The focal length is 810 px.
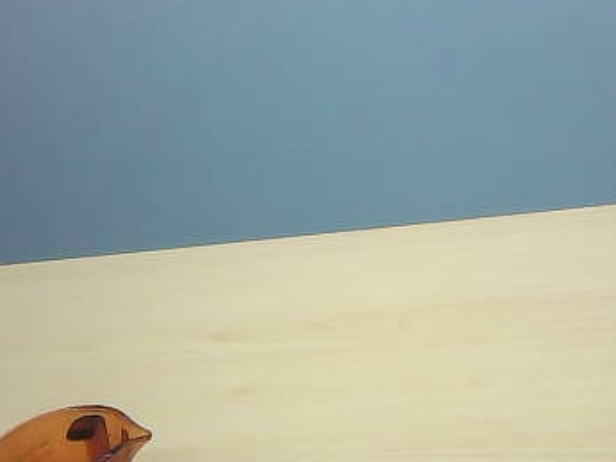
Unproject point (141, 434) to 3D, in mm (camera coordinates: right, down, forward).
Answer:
(-71, 88, 352)

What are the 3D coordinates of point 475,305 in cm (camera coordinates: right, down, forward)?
(11.7, 5.2, 55.6)

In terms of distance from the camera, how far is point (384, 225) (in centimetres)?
187.5

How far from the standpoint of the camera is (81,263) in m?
0.755

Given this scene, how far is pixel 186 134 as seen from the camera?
1.807m

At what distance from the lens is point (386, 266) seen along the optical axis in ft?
2.119

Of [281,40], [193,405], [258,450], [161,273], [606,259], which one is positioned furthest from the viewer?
[281,40]

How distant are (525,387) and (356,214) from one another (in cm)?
142.4

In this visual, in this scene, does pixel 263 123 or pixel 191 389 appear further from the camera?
pixel 263 123

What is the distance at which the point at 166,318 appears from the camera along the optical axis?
0.609 metres

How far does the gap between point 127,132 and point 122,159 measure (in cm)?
6.2

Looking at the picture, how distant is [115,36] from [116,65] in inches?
2.23

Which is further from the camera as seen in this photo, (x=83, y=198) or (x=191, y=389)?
(x=83, y=198)

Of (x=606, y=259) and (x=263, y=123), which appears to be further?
(x=263, y=123)

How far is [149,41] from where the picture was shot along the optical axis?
1.743m

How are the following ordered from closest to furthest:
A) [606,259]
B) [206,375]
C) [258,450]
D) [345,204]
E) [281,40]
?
[258,450] → [206,375] → [606,259] → [281,40] → [345,204]

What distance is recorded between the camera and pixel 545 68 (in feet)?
5.754

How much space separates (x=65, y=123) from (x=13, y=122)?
10.8cm

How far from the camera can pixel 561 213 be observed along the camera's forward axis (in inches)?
27.89

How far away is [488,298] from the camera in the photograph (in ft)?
1.845

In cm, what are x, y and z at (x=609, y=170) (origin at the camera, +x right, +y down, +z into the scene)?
(69.2, -14.1, 183.5)

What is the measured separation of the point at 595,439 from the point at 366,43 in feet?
4.696

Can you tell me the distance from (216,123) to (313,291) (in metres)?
1.225
